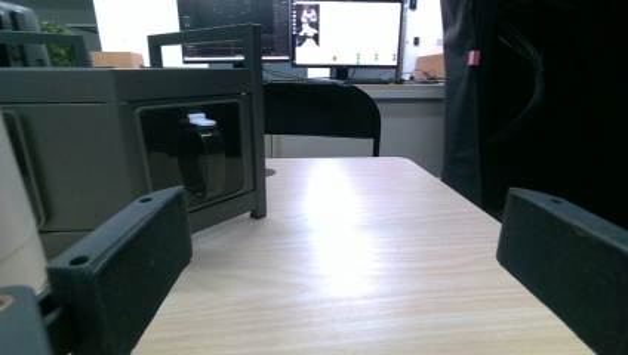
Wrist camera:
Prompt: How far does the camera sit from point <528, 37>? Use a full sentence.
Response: The estimated depth of point <528, 37> from the camera is 3.9 ft.

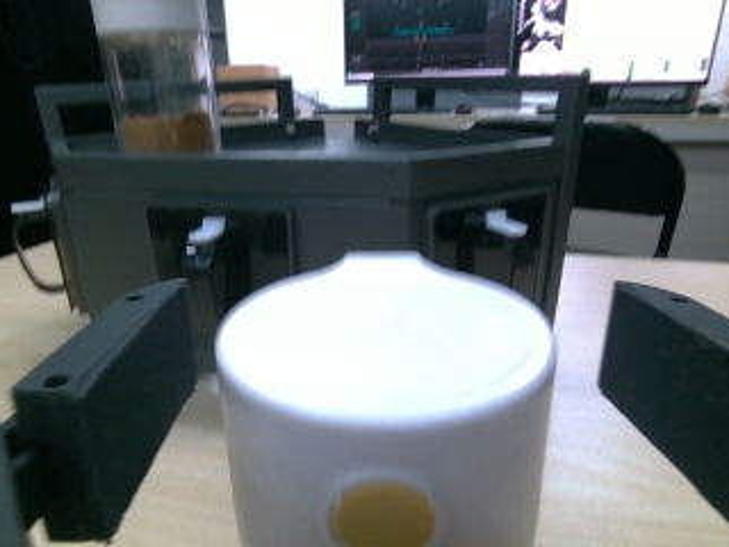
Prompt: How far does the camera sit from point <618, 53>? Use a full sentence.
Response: The estimated depth of point <618, 53> from the camera is 5.3 ft.

